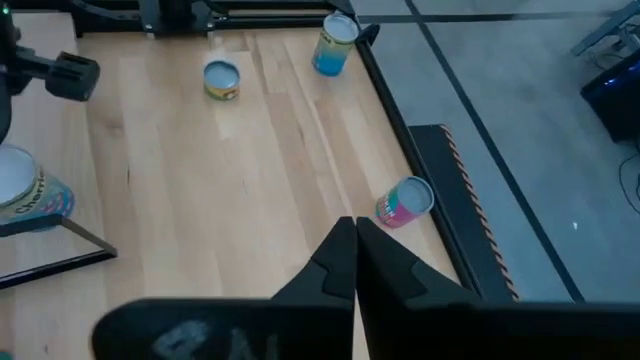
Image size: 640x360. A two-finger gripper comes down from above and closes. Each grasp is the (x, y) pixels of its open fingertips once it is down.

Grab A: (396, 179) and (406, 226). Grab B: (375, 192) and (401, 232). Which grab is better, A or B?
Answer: A

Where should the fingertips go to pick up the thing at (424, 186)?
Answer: [[391, 181], [421, 222]]

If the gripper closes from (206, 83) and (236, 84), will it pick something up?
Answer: No

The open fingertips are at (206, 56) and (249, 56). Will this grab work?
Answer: No

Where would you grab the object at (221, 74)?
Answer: [[197, 82], [244, 85]]

